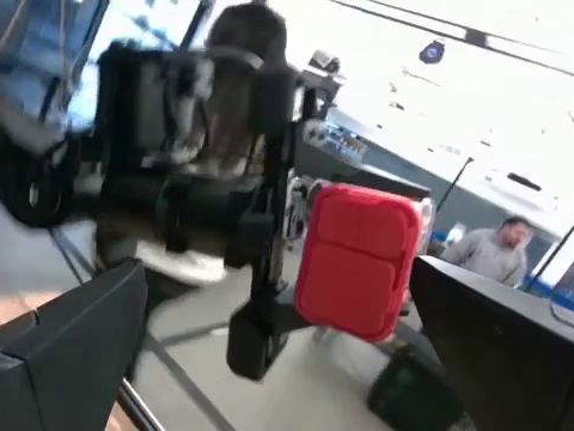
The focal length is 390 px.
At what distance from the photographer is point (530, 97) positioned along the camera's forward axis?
3478mm

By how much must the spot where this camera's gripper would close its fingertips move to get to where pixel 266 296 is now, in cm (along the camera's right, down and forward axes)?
(-1.4, 3.0, 12.0)

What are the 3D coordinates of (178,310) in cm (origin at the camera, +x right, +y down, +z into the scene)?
(-73.5, 64.2, 258.4)

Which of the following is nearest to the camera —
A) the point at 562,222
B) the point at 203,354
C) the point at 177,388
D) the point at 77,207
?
the point at 77,207

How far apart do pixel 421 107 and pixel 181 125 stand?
391.6cm

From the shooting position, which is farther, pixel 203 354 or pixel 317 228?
pixel 203 354

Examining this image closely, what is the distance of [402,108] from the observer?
3.84m

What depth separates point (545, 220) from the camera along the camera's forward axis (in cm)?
347.9

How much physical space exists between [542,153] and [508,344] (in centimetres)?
402.1

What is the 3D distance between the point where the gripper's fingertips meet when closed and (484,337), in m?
0.05

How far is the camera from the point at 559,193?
3.43 m

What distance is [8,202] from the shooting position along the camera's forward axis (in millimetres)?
242

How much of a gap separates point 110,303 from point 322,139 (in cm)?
15.4

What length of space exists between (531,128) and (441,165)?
753 mm

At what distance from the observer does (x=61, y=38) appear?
388.3 cm

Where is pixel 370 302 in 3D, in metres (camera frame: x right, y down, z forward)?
(0.035, 0.037, 0.172)

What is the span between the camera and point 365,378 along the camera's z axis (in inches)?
121.02

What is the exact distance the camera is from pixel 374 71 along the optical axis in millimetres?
3860

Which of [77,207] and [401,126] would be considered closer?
[77,207]

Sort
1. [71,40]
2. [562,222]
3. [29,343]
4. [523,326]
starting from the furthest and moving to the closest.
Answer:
[71,40] > [562,222] > [523,326] > [29,343]

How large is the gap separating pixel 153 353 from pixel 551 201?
3.37 meters

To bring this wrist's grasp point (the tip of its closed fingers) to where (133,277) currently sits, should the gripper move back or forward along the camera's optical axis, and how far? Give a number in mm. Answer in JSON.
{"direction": "back", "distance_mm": 18}

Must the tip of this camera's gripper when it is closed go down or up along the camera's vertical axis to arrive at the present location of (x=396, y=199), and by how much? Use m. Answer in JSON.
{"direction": "up", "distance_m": 0.024}

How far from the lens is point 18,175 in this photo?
0.782 feet

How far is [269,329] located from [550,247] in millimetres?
3936

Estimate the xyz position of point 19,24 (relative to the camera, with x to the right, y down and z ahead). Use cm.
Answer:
(-258.9, -185.1, 351.0)

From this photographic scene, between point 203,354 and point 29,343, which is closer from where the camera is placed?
point 29,343
